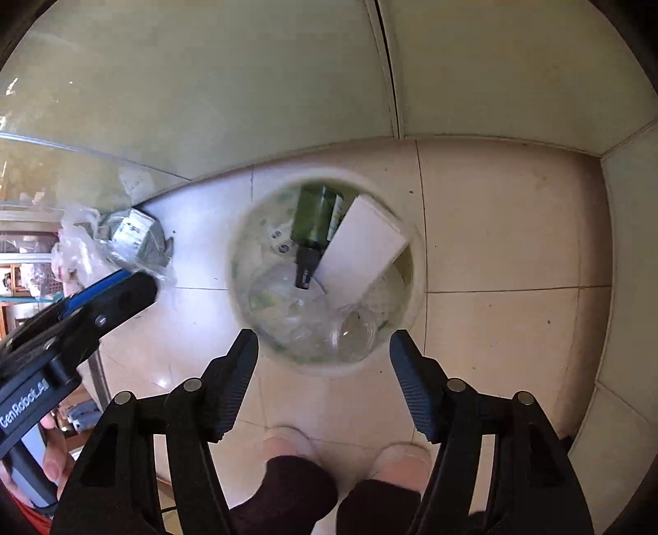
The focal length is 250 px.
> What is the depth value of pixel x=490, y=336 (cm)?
It's roughly 27.7 centimeters from the lens.
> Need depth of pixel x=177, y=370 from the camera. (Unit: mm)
That's 469 millimeters.
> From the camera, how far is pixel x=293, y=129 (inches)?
Estimated at 6.8 inches.
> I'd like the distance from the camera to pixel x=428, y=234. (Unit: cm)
Around 28.9 centimeters.
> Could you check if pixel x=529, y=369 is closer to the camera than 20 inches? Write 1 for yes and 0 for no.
1
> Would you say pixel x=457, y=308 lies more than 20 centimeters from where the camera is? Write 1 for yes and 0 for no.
1
